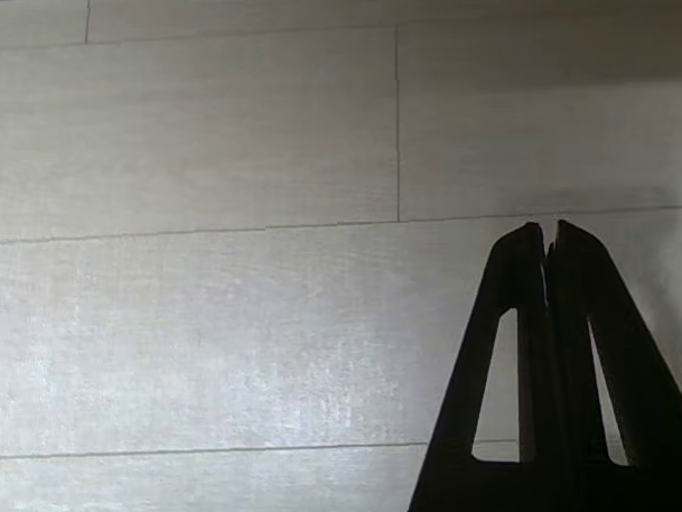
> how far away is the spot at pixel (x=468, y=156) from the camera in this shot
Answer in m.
0.667 metres.
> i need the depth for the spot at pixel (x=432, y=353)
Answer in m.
0.637 metres.
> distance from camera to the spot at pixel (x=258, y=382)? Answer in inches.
26.4 inches.
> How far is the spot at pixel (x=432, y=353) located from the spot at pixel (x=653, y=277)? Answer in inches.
8.1 inches.
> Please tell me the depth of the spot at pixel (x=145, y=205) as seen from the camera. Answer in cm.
73.3 centimetres.
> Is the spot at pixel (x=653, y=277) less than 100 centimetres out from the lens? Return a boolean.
True
